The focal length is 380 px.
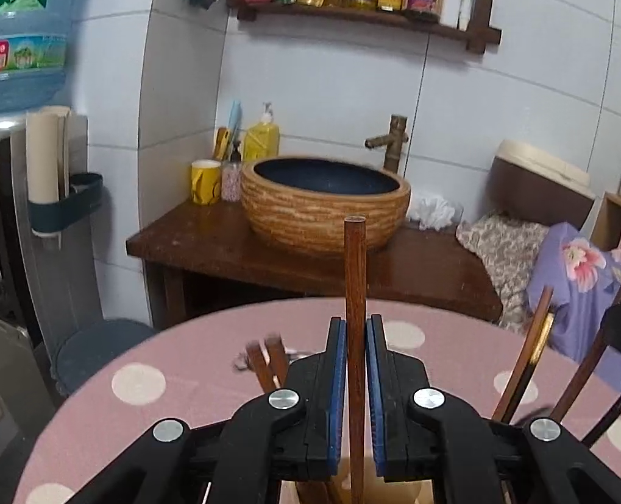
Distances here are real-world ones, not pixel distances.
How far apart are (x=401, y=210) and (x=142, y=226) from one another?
1.930ft

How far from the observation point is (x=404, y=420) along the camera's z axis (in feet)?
0.243

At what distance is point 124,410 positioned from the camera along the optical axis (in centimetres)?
36.3

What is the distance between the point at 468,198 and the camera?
1.042 m

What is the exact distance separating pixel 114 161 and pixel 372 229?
1.930 feet

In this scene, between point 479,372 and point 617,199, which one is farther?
point 617,199

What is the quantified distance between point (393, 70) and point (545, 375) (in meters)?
0.853

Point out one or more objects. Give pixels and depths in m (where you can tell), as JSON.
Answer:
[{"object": "water dispenser", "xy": [13, 164]}, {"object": "single brown chopstick", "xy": [355, 285], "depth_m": 0.110}, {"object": "woven basin", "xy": [325, 203], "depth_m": 0.671}]

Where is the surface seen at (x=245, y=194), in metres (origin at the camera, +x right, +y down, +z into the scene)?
(-0.137, -0.118, 0.764)

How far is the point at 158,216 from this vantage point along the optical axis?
0.868 metres

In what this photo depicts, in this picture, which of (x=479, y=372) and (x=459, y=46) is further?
(x=459, y=46)

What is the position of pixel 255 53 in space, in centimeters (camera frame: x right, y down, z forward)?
(-17.4, -57.4, 97.5)

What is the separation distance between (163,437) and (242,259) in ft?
2.193

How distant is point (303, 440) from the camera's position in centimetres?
7.3

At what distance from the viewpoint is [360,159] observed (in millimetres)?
1052

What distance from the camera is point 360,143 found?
1034 millimetres

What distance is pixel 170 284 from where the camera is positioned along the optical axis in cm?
79.4

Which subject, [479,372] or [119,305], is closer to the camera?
[479,372]
